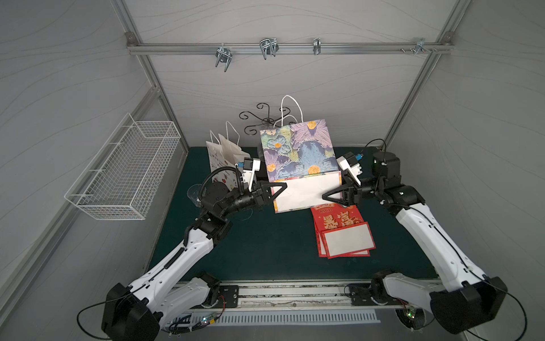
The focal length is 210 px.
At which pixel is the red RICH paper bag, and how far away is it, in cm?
(320, 239), 87.4 cm
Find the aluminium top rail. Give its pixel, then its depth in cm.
(282, 47), 80.1 cm
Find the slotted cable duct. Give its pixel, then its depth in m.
(198, 318), 0.712 m
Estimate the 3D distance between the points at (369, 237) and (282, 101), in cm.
66.2
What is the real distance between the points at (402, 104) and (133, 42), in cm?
121.1
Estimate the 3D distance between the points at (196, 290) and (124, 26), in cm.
93.8
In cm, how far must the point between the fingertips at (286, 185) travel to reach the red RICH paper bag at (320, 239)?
38.7
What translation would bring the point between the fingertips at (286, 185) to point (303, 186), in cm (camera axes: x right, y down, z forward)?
5.0, 0.2, -0.3
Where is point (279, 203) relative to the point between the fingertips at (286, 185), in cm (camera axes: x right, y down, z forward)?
-2.1, 5.2, 0.5
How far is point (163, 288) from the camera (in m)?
0.427
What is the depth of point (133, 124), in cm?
76.8
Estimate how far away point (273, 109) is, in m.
0.942
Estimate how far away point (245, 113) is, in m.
0.905
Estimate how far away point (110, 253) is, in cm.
69.2
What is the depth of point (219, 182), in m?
0.533
